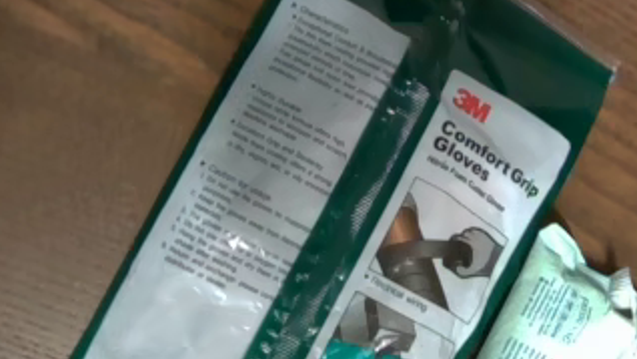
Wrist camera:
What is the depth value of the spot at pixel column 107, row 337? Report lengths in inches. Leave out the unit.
9.2
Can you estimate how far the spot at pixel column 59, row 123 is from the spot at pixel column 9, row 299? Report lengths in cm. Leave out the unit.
6.5
